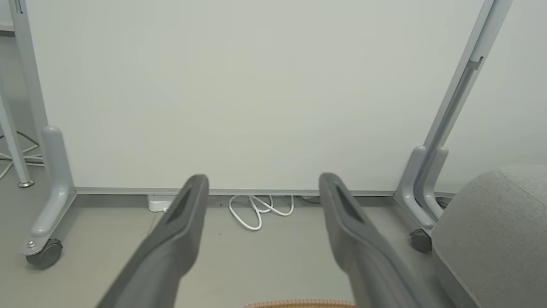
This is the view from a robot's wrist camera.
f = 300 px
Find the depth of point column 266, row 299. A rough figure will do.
It's about 24 in away.

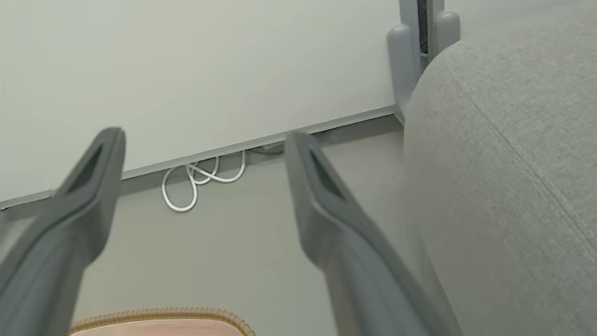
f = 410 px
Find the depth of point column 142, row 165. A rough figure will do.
It's about 33 in away.

